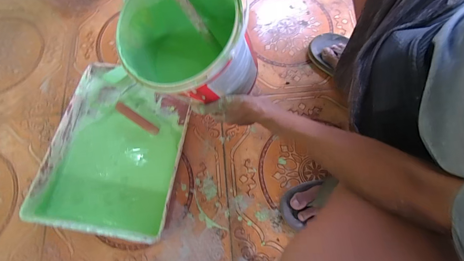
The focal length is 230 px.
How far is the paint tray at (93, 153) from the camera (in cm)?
50.2
